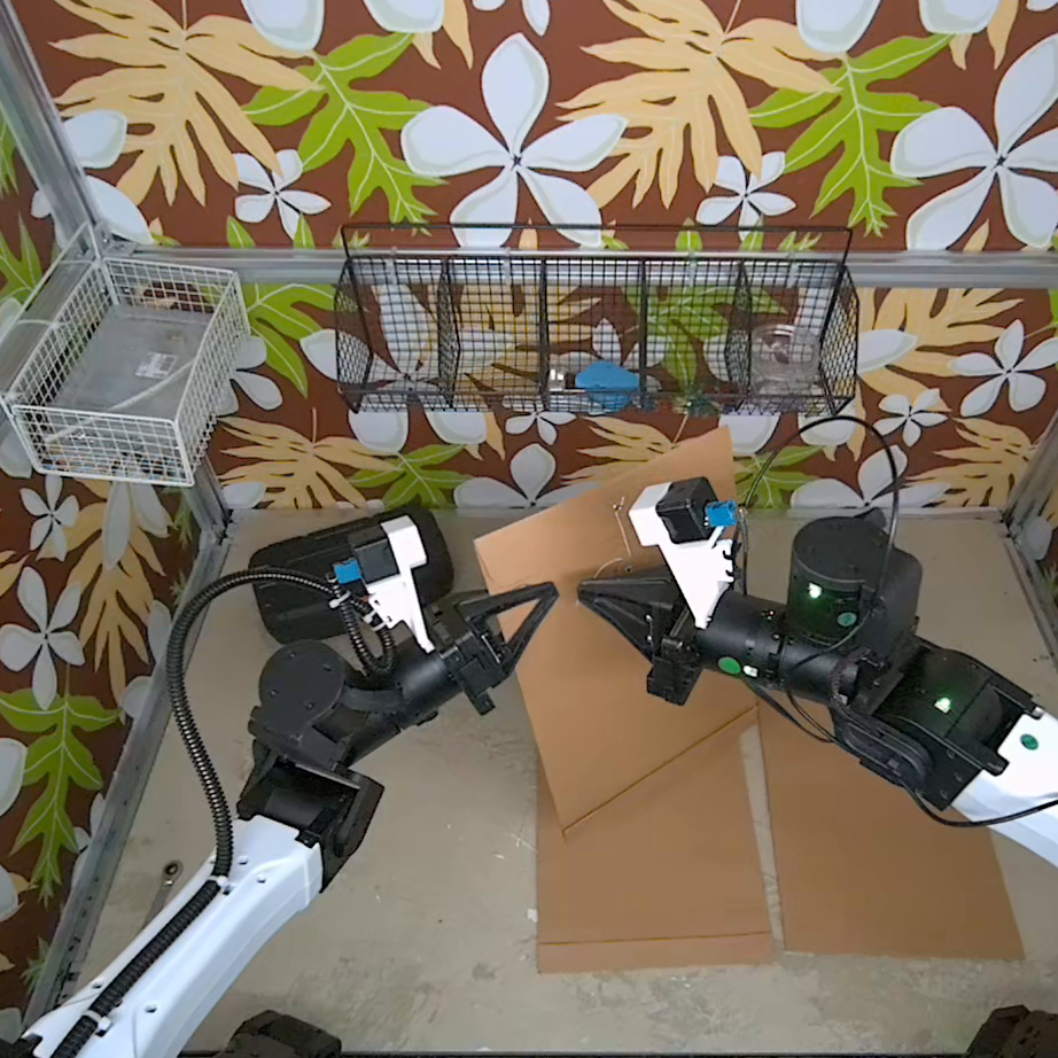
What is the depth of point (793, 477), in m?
1.22
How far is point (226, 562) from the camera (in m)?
1.18
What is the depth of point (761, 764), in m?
0.99
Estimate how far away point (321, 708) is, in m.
0.53
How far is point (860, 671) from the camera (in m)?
0.51
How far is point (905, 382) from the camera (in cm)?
110.6
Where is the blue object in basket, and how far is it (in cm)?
(607, 384), 95.8 cm
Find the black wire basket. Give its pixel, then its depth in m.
(555, 320), 0.991 m
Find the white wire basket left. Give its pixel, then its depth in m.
(149, 356), 0.885 m
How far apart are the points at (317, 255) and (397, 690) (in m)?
0.59
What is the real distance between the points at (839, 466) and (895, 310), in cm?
24.9
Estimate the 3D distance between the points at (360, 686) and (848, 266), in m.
0.71
